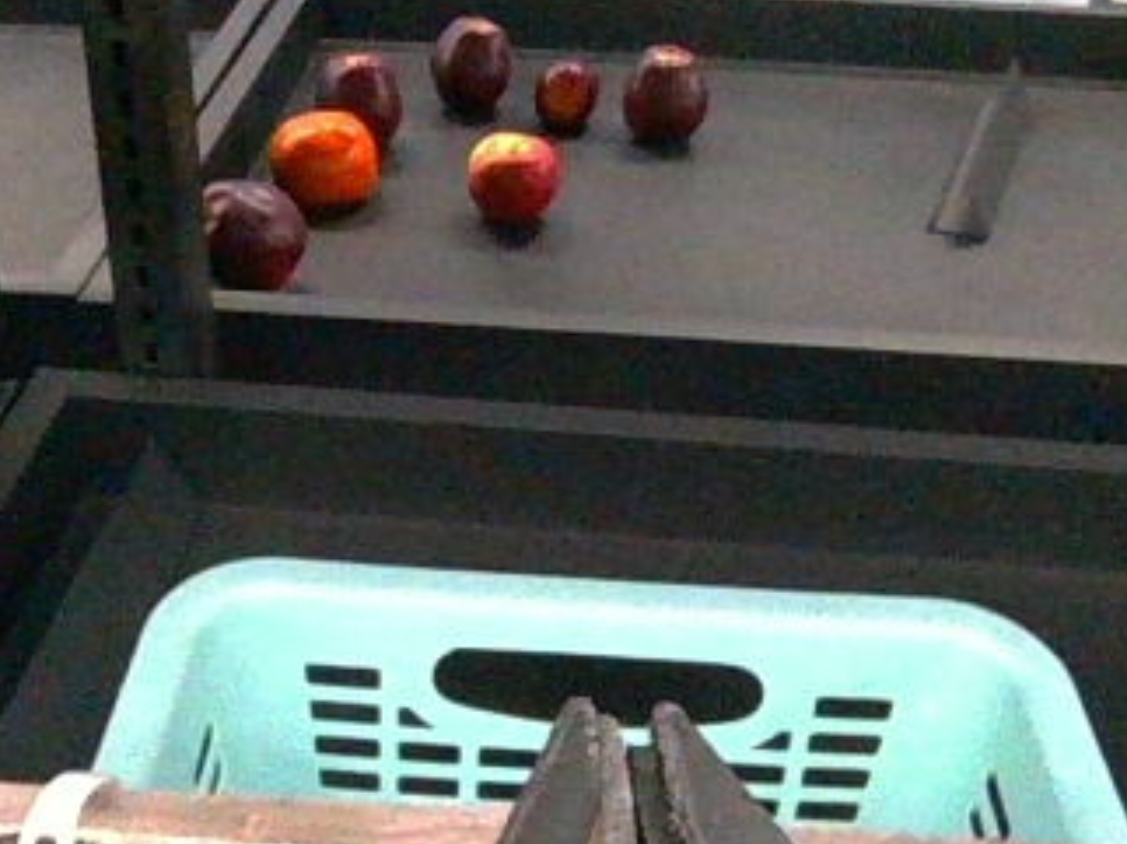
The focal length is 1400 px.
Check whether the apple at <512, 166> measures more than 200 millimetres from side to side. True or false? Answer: false
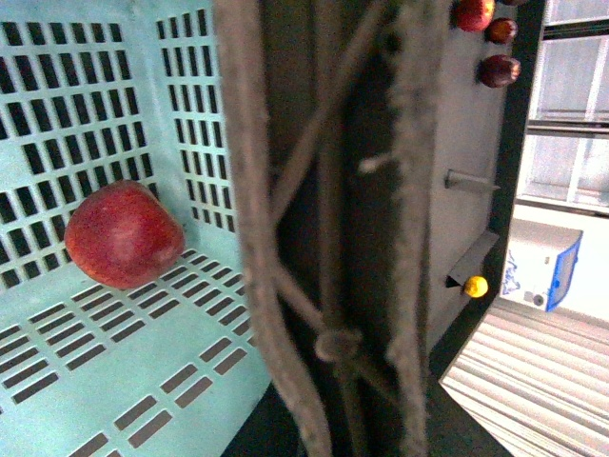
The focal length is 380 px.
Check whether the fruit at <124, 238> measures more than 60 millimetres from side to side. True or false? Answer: true
